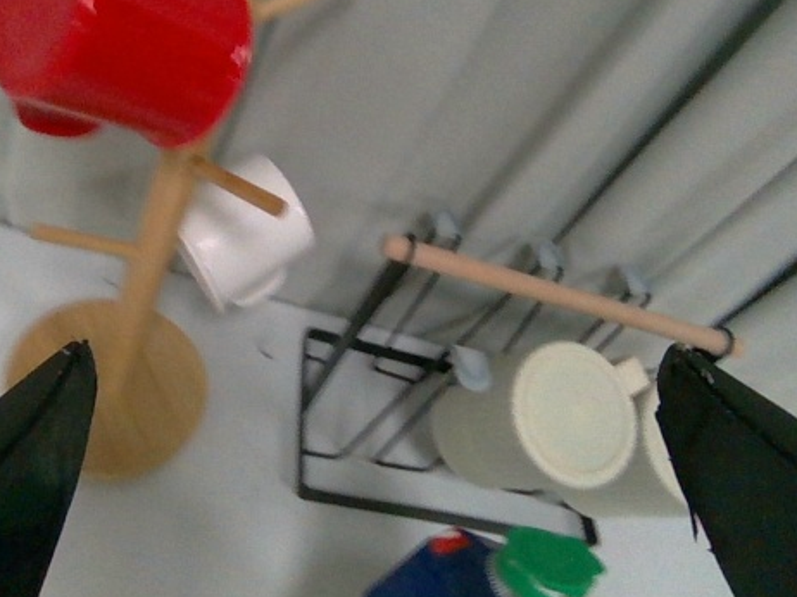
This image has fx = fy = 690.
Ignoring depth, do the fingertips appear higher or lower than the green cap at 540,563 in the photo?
higher
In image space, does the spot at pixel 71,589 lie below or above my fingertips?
below
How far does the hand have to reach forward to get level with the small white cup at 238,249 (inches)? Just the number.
8.8
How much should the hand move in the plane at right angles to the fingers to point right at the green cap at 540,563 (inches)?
right 2.8, down 5.8
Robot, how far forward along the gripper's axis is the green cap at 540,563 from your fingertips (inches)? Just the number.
2.4
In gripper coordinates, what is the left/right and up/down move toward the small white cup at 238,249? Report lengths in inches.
left 1.6, down 5.2
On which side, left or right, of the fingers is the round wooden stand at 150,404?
left
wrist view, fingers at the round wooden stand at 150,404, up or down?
down
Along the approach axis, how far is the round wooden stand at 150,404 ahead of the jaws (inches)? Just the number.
9.2
